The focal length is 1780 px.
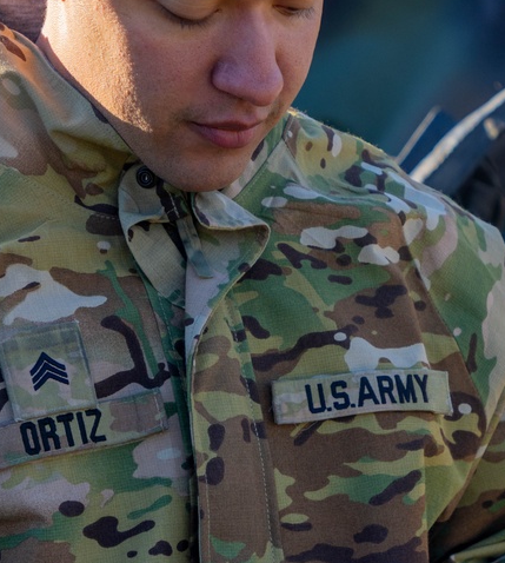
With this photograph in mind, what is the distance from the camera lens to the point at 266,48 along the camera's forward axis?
1427mm

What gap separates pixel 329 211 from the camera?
1610 millimetres

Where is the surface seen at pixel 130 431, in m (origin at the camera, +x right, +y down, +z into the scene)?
(-0.10, 0.12, 1.46)

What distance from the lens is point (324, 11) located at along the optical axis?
12.2 feet

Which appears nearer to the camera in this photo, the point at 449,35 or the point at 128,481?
the point at 128,481

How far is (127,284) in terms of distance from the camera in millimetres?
1504

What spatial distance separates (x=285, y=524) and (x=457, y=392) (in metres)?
0.22

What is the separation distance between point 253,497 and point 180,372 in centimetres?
12

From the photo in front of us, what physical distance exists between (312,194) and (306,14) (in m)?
0.19

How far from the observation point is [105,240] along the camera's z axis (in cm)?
151

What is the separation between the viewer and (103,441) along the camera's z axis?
4.77 feet

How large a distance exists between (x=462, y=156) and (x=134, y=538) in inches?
54.3

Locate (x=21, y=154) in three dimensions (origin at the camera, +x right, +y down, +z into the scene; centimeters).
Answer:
(-19, -11, 149)

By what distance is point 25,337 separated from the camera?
1.44 meters

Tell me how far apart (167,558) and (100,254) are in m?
0.26

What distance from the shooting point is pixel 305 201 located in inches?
63.0

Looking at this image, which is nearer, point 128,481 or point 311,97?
point 128,481

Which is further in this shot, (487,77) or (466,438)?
(487,77)

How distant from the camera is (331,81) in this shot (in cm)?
368

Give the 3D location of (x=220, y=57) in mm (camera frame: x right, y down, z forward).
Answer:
(-26, -179, 1426)

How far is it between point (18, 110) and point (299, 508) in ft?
1.36
